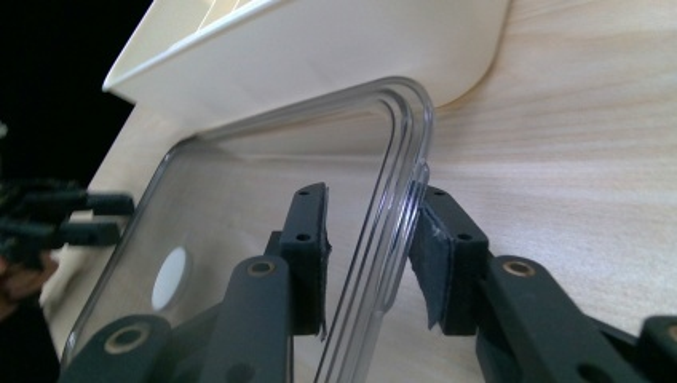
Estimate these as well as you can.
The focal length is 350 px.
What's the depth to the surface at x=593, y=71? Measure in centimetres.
11.8
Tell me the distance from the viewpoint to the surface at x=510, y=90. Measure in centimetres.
13.5
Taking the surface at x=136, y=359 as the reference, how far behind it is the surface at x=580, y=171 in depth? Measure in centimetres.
5.8
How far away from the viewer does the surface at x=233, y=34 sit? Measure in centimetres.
13.9
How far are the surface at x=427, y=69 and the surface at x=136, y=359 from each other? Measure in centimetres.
12.3
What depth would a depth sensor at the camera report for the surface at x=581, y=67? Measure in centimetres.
12.1
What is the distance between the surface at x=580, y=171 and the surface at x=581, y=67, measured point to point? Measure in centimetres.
4.1
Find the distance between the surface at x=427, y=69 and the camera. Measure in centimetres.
12.9
